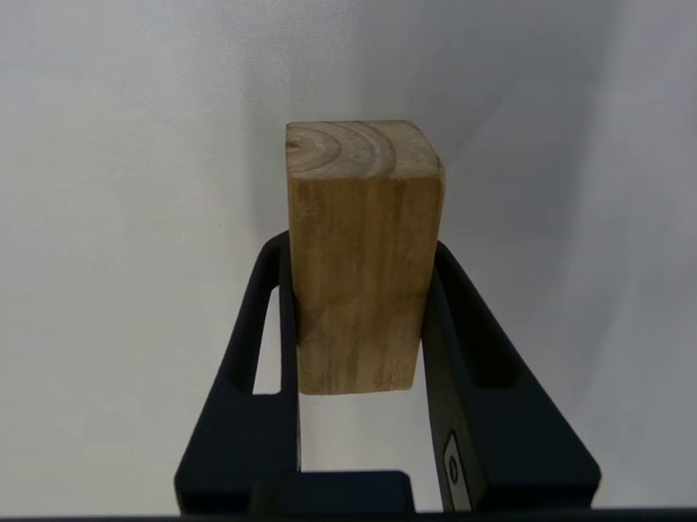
Whats the length of the light wooden block
Answer in cm.
about 6.3 cm
Report the depth value at the light wooden block. Answer in cm.
about 8.6 cm
What's the actual width across the light wooden block (cm)?
about 2.9 cm
